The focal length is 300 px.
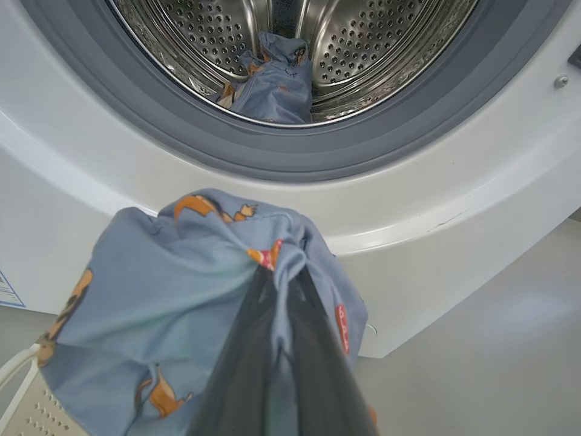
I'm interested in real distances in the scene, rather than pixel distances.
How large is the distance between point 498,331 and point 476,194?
52.7 cm

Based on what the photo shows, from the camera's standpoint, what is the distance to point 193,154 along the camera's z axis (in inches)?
8.99

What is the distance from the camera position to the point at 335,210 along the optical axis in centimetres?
26.8

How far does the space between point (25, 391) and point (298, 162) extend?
309 mm

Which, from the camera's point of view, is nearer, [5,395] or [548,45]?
[548,45]

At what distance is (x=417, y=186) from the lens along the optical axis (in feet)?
0.82

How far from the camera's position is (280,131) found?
26.6cm

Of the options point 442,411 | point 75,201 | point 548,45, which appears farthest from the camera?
point 442,411

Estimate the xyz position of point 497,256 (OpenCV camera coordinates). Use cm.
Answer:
(20.4, 3.8, 28.9)

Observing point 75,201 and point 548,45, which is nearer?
point 548,45

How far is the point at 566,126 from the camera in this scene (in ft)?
0.67

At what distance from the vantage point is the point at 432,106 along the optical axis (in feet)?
0.69

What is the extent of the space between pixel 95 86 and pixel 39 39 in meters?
0.04

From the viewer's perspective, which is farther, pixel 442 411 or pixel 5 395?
pixel 442 411

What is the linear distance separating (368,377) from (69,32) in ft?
1.77

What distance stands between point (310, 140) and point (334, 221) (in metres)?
0.08

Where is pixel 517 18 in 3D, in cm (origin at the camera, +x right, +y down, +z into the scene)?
(13.0, -11.4, 16.0)

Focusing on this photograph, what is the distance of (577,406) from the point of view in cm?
53.2

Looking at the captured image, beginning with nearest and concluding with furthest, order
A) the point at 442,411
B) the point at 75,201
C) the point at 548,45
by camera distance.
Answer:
the point at 548,45 < the point at 75,201 < the point at 442,411

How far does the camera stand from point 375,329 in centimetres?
40.9

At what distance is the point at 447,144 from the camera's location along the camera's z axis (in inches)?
8.79

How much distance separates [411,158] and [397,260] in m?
0.11

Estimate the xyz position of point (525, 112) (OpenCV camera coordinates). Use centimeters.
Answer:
(16.5, -7.4, 20.1)
